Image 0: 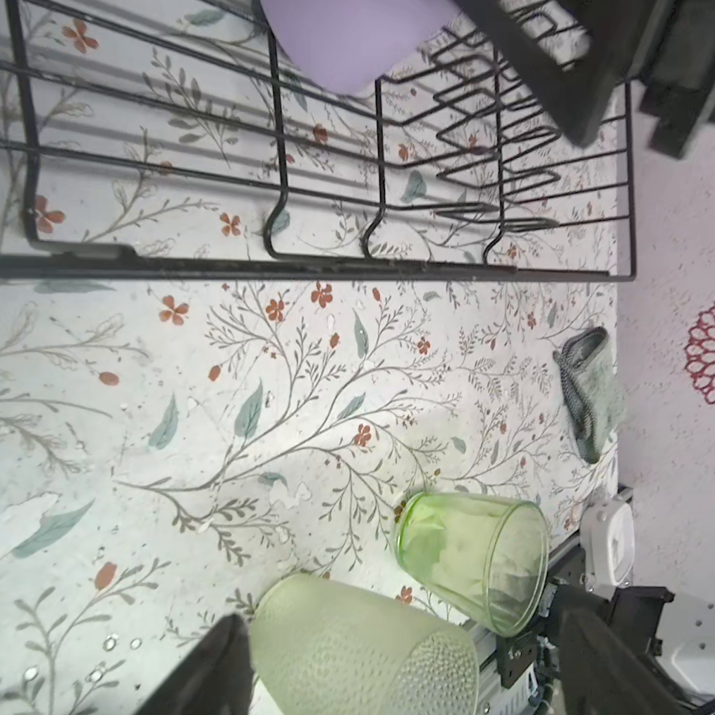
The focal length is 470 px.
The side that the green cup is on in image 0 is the right.
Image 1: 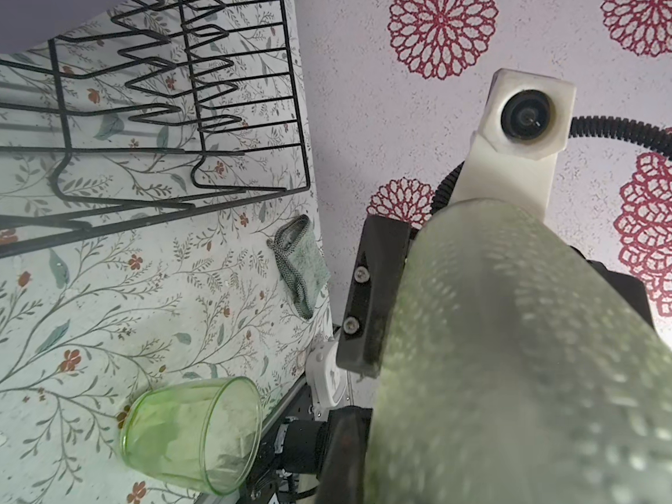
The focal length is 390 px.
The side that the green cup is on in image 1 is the left.
